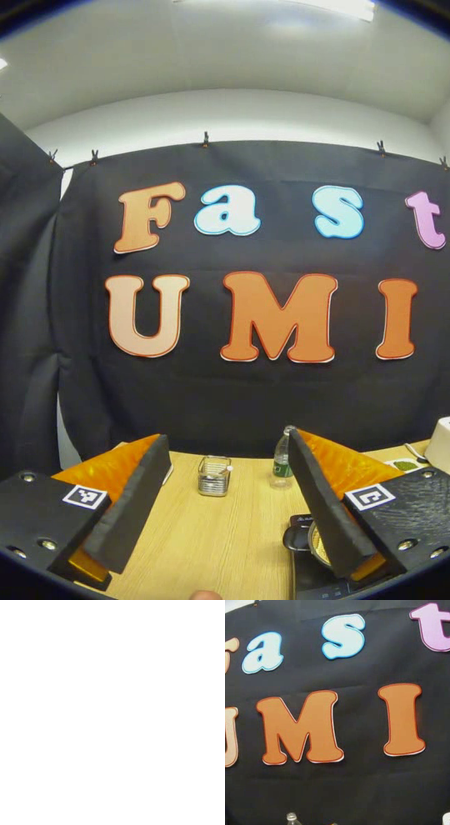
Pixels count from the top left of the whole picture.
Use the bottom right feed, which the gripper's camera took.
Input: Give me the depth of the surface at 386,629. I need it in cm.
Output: Roughly 88.9 centimeters from the viewpoint.
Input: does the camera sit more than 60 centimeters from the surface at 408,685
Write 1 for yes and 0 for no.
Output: 1
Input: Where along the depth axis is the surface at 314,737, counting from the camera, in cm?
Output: Roughly 90.3 centimeters.
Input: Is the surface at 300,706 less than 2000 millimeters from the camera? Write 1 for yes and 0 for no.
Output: 1
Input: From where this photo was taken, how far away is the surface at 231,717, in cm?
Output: The surface at 231,717 sits about 98.4 centimeters away.
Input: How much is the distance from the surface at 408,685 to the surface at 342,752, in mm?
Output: They're about 406 millimeters apart.
